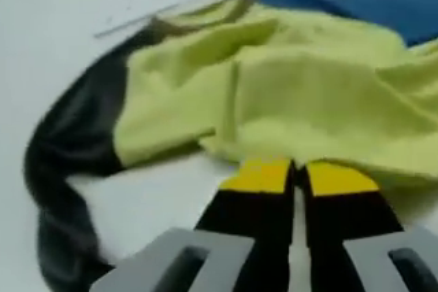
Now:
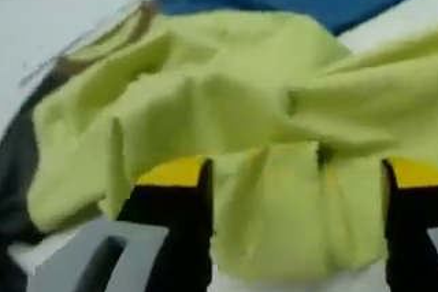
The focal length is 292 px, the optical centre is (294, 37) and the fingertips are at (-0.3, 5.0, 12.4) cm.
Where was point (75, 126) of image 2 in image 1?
[173, 78]
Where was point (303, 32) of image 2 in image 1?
[384, 39]
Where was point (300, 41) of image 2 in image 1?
[382, 45]
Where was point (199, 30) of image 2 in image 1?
[298, 22]
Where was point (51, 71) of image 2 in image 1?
[145, 29]
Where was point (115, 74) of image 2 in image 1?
[221, 41]
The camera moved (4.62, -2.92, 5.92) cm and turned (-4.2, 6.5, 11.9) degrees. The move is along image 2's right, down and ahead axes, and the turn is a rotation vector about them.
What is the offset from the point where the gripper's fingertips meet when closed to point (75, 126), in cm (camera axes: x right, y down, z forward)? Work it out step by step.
Same point in image 1: (173, 78)
Lens distortion: too large to triangulate
Estimated depth ≈ 17.4 cm
Right of the camera ≈ -17.3 cm
Down from the camera ≈ 7.1 cm
Offset = (right, down, depth) - fingertips = (-17.3, 7.1, 17.4) - (-0.3, 5.0, 12.4) = (-17.0, 2.1, 5.0) cm
Is that point where the fingertips would close? no
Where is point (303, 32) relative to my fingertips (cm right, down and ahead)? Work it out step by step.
Same point in image 1: (384, 39)
Lens distortion: too large to triangulate
Estimated depth ≈ 22.6 cm
Right of the camera = (x - centre x) * depth / focal length = (303 - 294) * 22.6 / 292 = 0.7 cm
Down from the camera = (y - centre y) * depth / focal length = (32 - 37) * 22.6 / 292 = -0.4 cm
Offset = (right, down, depth) - fingertips = (0.7, -0.4, 22.6) - (-0.3, 5.0, 12.4) = (1.0, -5.4, 10.2) cm
Is that point where the fingertips would close? no
